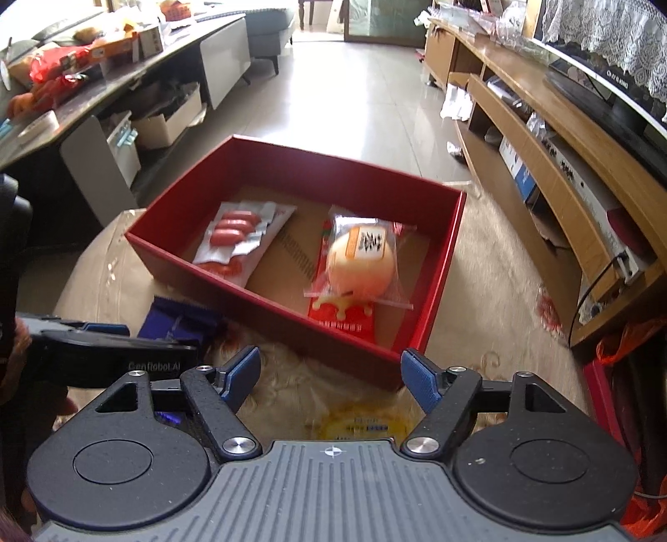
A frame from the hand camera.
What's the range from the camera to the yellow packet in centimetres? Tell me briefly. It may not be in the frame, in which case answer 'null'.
It's about 19.6 centimeters away.
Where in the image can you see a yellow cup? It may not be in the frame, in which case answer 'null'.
null
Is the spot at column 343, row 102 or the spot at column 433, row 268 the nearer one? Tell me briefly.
That would be the spot at column 433, row 268.
